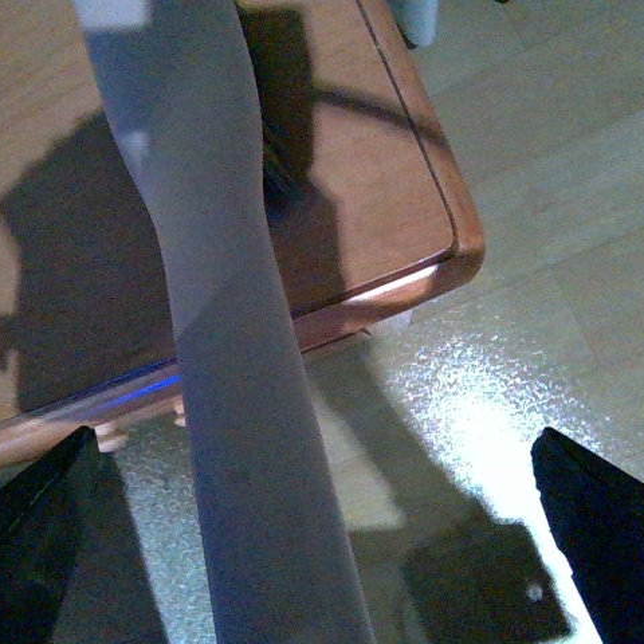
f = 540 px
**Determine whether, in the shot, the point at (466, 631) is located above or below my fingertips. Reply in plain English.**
The point at (466, 631) appears below the fingertips in the shot.

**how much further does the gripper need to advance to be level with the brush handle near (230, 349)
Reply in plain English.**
To be level with the brush handle near (230, 349), the gripper must still advance 9 mm.

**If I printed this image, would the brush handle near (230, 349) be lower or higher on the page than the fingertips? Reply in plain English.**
In the image, the brush handle near (230, 349) appears higher than the fingertips.

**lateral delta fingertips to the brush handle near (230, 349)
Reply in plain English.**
Laterally, the brush handle near (230, 349) lies away from the gripper tips by 15 mm left.

